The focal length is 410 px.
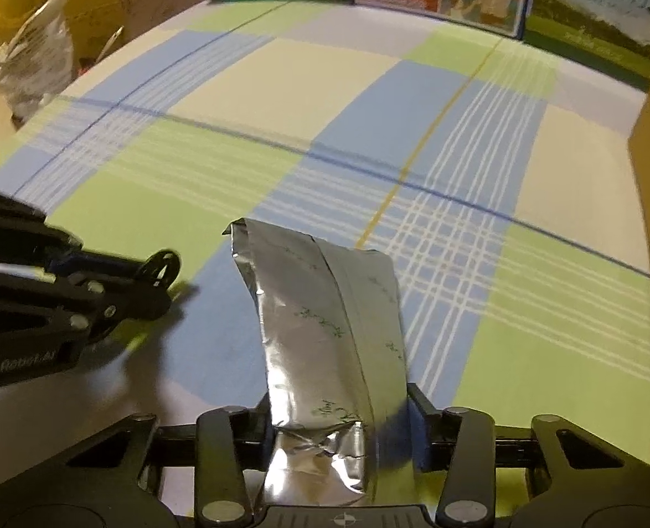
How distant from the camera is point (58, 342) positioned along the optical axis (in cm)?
11.3

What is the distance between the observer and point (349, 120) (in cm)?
30.4

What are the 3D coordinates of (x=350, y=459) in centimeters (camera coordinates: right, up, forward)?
(0.6, -4.6, 9.1)

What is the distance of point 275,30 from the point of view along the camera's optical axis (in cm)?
43.1

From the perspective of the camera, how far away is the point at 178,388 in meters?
0.178

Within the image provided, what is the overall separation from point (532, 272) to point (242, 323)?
0.158 m

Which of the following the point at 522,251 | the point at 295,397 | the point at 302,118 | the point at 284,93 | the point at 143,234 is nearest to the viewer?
the point at 295,397

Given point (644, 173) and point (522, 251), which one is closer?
point (522, 251)

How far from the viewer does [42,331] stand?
0.348 feet

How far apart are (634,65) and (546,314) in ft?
1.277

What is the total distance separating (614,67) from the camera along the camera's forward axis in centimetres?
36.3

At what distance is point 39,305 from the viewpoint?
0.387 feet

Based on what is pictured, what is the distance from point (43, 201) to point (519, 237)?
1.123 feet

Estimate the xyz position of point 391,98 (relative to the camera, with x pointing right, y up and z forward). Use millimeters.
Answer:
(54, 137, 322)

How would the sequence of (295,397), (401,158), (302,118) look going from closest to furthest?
1. (295,397)
2. (401,158)
3. (302,118)

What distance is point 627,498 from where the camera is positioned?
4.7 centimetres

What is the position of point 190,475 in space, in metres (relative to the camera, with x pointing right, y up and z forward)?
(-0.056, -0.085, 0.147)

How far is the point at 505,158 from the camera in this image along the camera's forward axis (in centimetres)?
27.3

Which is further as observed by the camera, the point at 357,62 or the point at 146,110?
the point at 357,62

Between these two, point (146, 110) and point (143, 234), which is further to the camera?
point (146, 110)

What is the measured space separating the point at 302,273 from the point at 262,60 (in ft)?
1.078

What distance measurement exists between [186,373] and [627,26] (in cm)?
53.4

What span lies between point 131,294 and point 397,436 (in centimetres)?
13.1
